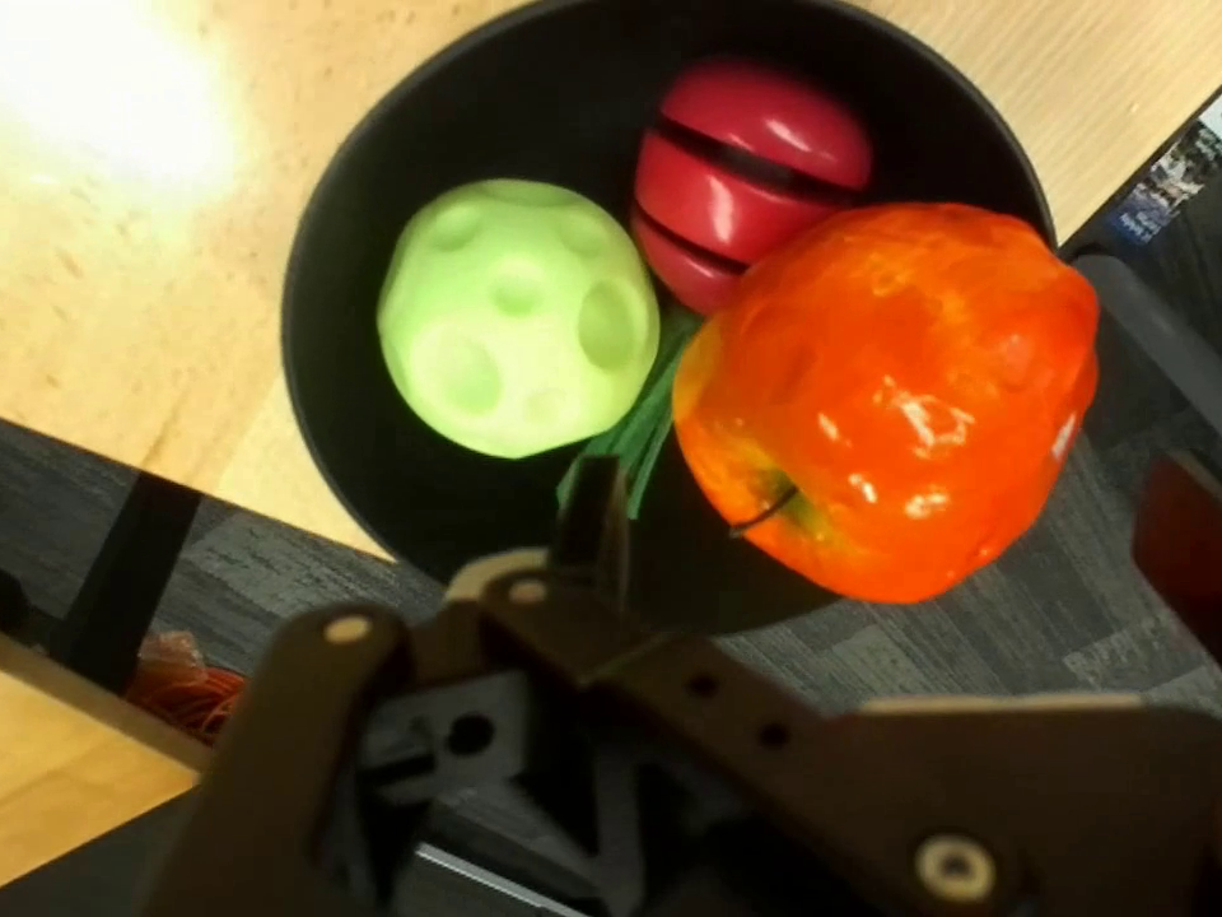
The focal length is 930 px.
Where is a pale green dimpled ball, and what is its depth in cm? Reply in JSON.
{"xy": [519, 319], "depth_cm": 22.8}
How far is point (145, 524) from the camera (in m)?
0.961
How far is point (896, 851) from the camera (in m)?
0.068
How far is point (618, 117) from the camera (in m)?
0.246
